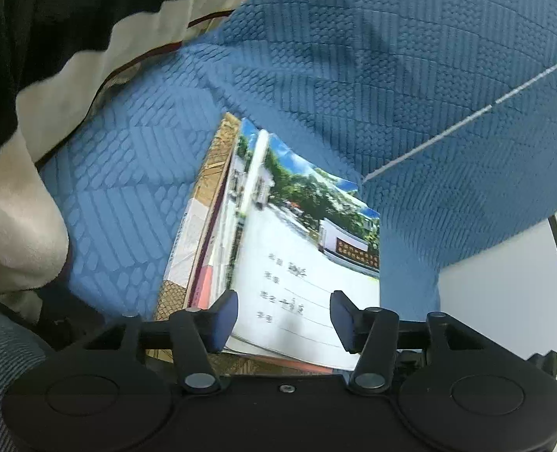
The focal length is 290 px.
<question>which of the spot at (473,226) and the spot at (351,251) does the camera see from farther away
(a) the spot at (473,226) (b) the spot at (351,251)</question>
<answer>(a)</answer>
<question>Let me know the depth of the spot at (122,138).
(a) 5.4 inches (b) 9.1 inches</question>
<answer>(b)</answer>
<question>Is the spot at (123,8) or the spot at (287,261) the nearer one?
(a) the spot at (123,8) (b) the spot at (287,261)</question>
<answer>(a)</answer>
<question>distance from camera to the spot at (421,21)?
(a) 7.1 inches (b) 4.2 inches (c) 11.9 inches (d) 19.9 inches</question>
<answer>(c)</answer>
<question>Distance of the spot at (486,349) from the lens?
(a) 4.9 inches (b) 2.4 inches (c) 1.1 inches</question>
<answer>(b)</answer>
